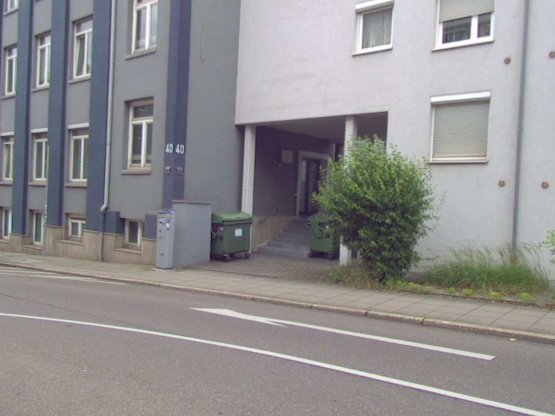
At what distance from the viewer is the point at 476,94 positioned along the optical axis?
1217cm

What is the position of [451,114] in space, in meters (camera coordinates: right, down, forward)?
(4.25, -2.23, 12.69)

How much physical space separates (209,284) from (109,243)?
6.32 m

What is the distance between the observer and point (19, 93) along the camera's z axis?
2102cm

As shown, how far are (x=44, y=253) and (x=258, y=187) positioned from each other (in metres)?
8.66

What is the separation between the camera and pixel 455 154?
41.3 feet

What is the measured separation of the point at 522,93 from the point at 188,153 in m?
9.06

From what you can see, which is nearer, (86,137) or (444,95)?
(444,95)

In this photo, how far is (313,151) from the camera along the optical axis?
67.9 feet

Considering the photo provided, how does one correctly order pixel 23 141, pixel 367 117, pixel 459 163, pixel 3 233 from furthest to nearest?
pixel 3 233, pixel 23 141, pixel 367 117, pixel 459 163

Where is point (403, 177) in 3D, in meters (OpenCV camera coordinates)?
(2.53, -0.60, 10.45)

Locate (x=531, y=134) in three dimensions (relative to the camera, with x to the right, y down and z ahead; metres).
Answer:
(5.54, -1.57, 11.44)

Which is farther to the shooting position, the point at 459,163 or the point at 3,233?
the point at 3,233

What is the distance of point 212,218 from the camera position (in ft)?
50.2

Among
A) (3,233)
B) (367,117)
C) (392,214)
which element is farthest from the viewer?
(3,233)

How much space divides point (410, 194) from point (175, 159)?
23.7 ft

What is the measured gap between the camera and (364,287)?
35.8ft

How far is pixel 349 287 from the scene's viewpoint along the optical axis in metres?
11.0

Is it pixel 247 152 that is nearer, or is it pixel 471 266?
pixel 471 266

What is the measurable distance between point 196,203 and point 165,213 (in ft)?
3.43

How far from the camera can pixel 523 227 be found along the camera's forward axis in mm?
11545

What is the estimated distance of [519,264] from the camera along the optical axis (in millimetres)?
10384

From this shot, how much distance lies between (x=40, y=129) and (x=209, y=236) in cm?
1002
